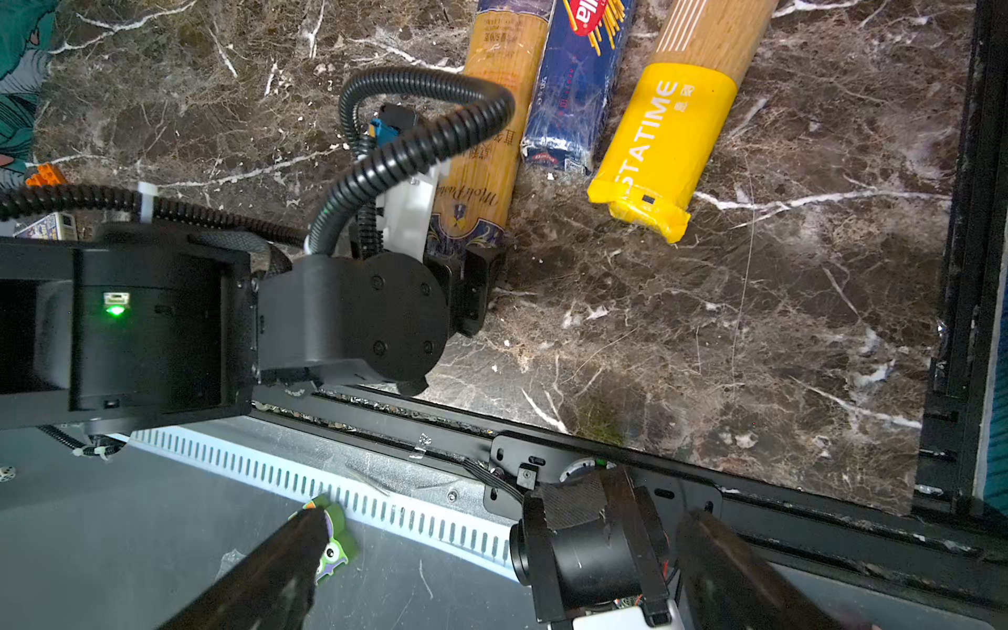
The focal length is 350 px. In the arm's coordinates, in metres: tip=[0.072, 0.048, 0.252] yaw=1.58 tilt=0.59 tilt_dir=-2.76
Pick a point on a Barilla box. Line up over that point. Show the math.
Barilla box: pixel (589, 27)
Spot straight below the gripper: (557, 403)
Offset right in the image ≈ 0.035 m
Offset up in the image ≈ 0.307 m
Image right, in the arm's axes = (cos(yaw), sin(yaw)) = (cos(1.58), sin(1.58)) = (-0.009, 1.000)
Image up, in the arm's axes = (-sin(yaw), cos(yaw)) = (-1.000, -0.009)
Move = offset right * image right + offset up * image up = 0.035 * (-0.009, 1.000) + 0.307 * (-1.000, -0.009) = (-0.307, 0.032) m
Target = tip + move = (0.072, 0.048) + (-0.307, 0.032) = (-0.235, 0.080) m
Length of the move = sqrt((-0.307)^2 + 0.032^2) = 0.309 m
Lined up before moving (within 0.02 m)? 0.309 >= 0.02, so no
